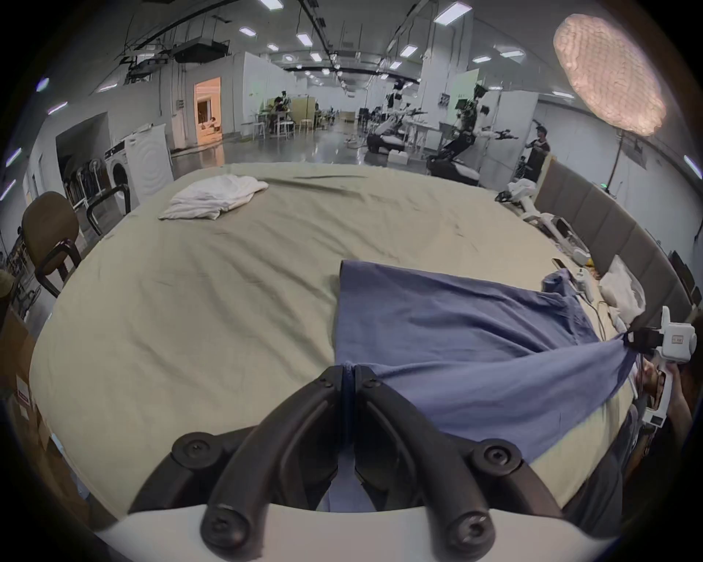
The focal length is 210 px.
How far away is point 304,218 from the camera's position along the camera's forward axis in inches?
16.19

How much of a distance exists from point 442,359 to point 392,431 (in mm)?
180

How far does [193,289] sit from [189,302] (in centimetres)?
2.5

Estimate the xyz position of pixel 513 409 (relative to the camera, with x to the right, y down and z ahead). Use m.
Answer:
(0.178, 0.140, 0.153)

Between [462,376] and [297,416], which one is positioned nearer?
[297,416]

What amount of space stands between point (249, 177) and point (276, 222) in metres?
0.270

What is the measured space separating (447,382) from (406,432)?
14.8 centimetres

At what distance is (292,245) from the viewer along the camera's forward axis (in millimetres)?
341

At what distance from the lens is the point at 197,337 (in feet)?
0.664

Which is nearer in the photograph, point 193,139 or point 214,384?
point 214,384

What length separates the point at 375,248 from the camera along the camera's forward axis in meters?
0.358

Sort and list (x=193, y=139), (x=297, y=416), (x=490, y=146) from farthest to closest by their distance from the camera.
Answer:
(x=193, y=139) > (x=490, y=146) > (x=297, y=416)

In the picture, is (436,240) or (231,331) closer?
(231,331)

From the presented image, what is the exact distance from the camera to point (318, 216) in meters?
0.420

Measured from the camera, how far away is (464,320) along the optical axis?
255 millimetres

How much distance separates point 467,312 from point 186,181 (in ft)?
3.438

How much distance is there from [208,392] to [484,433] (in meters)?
0.286

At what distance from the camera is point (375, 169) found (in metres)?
0.761

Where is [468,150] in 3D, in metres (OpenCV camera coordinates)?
(2.200, -2.467, 2.995)

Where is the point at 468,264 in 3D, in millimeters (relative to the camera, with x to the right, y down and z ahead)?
(227, -33, 363)

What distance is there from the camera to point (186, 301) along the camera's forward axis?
235 millimetres

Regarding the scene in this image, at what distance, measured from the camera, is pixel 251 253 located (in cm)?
31.9

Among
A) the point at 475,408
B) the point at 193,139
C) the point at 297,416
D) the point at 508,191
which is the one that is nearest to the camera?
the point at 297,416
